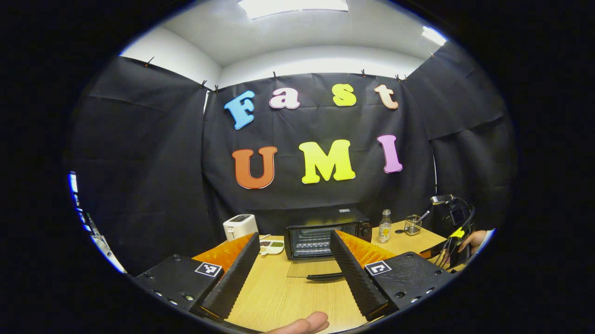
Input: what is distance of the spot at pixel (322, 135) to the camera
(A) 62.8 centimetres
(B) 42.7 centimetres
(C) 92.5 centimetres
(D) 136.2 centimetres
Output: C
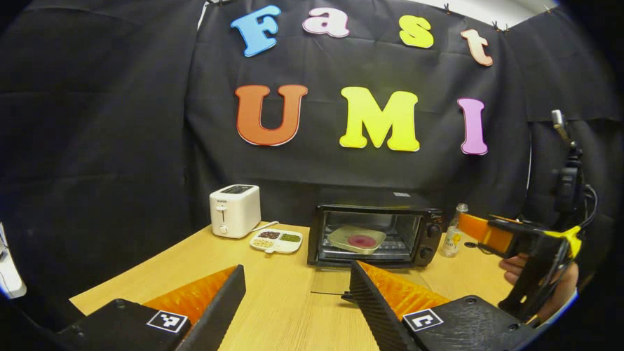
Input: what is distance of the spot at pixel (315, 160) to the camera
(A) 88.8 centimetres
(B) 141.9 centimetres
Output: A
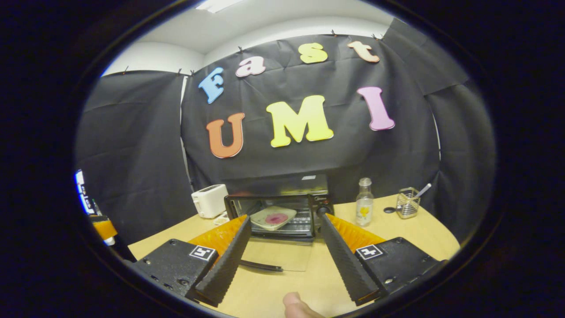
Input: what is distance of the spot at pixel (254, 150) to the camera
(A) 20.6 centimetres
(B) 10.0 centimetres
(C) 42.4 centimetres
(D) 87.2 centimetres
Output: D
